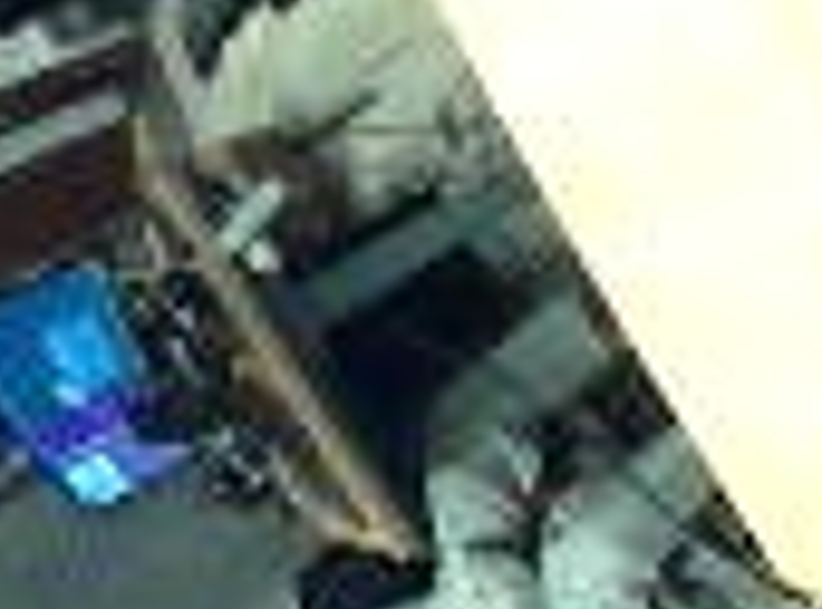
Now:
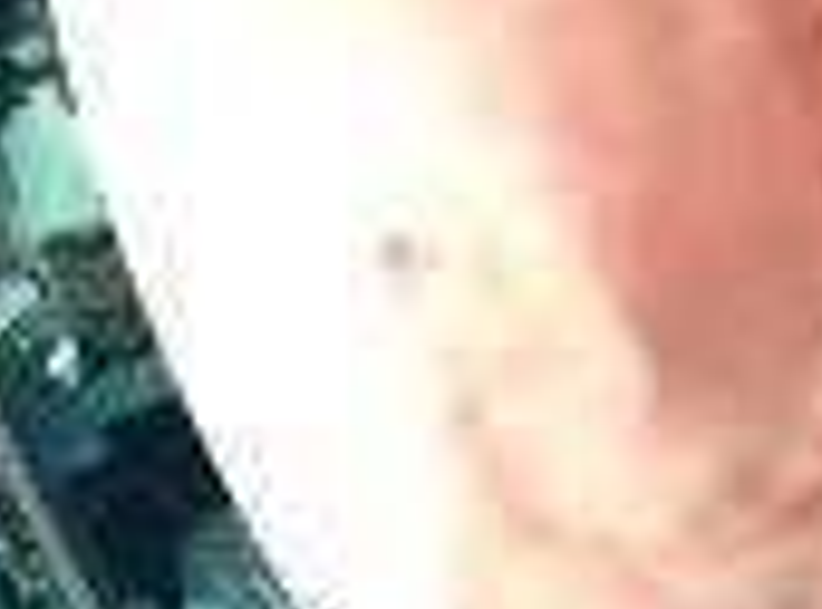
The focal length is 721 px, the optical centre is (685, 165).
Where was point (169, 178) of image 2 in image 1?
[611, 34]
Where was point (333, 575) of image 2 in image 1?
[774, 396]
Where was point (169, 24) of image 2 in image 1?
out of view
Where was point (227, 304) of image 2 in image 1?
[691, 149]
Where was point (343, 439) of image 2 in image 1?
out of view
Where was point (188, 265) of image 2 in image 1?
[630, 118]
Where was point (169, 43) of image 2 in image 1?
out of view
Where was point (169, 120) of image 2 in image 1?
out of view
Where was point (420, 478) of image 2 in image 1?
out of view
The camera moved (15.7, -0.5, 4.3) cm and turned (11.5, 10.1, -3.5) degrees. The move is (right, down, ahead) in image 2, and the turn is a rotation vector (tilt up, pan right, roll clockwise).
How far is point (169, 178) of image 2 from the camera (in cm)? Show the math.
Same point in image 1: (611, 34)
Lens distortion: too large to triangulate
Depth ≈ 31.1 cm
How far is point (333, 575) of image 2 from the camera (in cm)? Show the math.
Same point in image 1: (774, 396)
Lens distortion: too large to triangulate
Depth ≈ 32.4 cm
